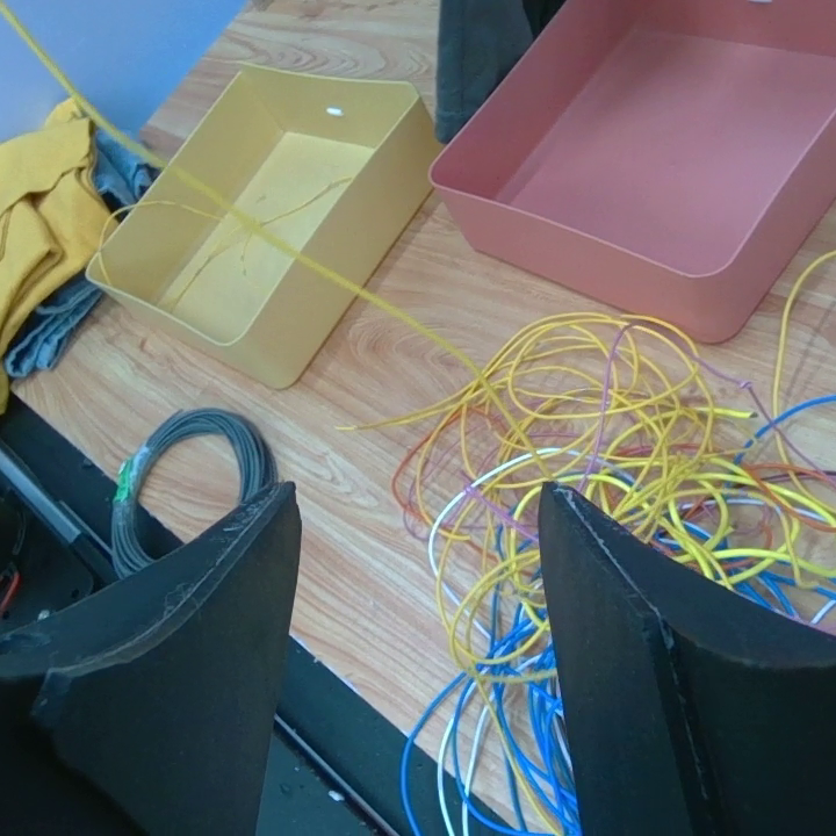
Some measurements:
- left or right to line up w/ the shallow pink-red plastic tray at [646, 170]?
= right
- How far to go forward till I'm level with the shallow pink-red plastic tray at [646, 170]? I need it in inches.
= 12.0
